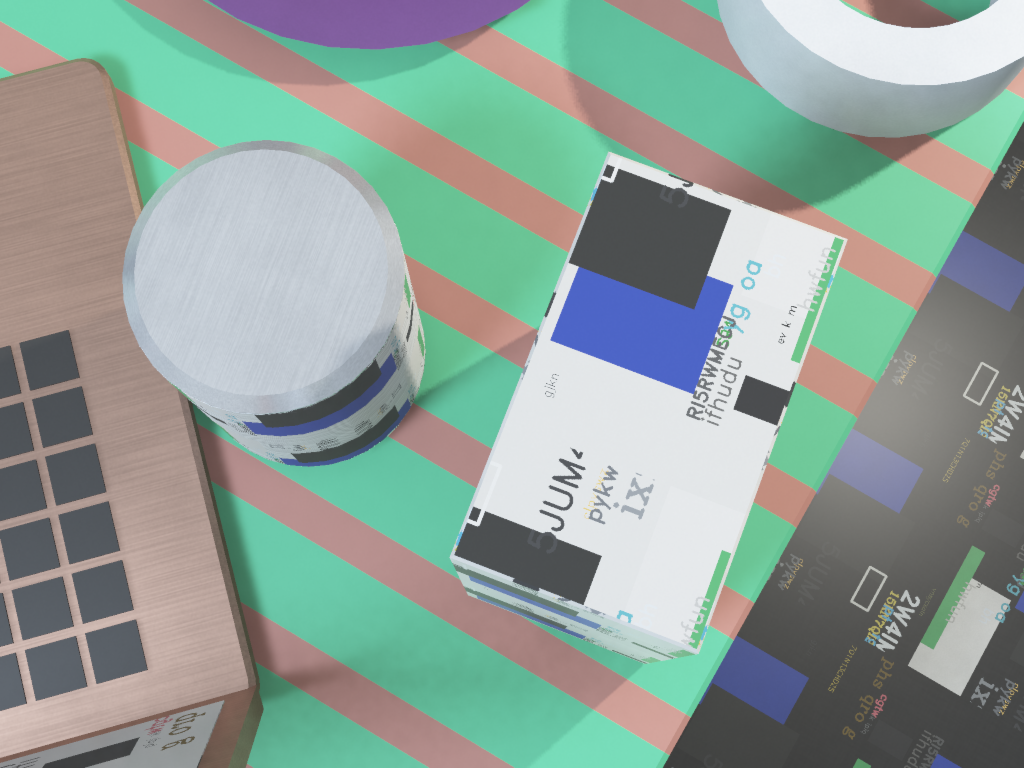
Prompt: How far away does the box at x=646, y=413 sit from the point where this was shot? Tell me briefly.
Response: 37.3 centimetres or so.

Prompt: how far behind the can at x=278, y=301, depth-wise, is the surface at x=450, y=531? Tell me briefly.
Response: by 9.9 centimetres

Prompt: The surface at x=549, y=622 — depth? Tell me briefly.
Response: 48.6 centimetres from the camera.

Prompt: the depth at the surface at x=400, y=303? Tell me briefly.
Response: That's 42.5 centimetres.

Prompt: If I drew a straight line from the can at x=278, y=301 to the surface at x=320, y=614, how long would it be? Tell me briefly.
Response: Somewhere around 13.3 centimetres.

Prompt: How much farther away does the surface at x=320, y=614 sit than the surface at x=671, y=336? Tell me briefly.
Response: Roughly 13.9 centimetres farther from the camera.

